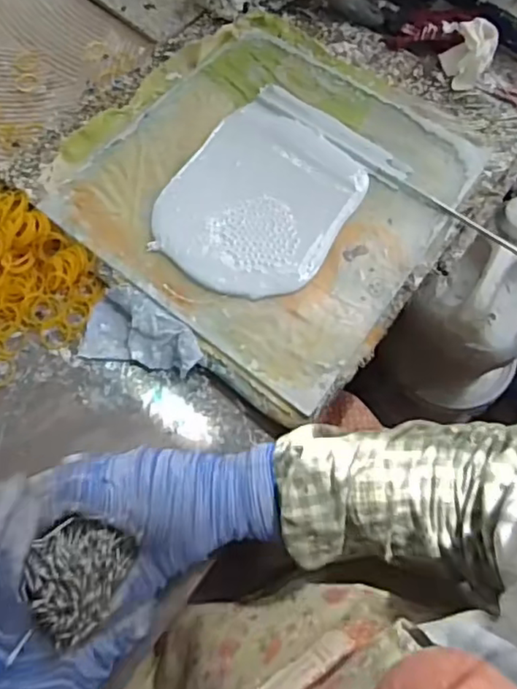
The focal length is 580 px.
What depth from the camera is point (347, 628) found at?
44.8 cm

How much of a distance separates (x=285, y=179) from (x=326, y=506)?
0.318 m

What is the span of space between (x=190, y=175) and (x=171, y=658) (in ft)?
1.414

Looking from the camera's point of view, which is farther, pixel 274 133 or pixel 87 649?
pixel 274 133

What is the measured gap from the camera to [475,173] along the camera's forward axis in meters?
0.603

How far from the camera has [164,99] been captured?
2.109 feet

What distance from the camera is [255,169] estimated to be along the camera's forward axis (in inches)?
23.46

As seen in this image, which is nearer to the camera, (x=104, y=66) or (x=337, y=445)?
(x=337, y=445)

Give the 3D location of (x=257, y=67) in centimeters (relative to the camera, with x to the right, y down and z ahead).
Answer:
(-0.1, -34.4, 66.5)

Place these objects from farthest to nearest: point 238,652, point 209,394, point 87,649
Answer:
1. point 209,394
2. point 238,652
3. point 87,649

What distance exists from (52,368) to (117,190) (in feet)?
0.624

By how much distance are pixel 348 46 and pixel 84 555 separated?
618 millimetres

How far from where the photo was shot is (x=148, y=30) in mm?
699

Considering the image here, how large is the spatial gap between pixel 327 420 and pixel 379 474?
0.613 feet

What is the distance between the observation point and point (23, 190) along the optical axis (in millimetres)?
608

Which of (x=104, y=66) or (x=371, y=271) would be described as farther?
(x=104, y=66)

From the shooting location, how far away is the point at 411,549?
0.454 meters

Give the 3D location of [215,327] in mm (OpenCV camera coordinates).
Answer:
(-40, -22, 552)

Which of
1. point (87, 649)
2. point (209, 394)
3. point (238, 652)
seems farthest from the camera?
point (209, 394)

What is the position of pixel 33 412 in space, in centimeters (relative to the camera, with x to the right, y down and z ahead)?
(-20.2, 5.3, 55.9)

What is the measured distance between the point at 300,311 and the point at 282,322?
0.021 meters

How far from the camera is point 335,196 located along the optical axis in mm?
588

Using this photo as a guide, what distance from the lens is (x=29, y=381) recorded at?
56.6cm
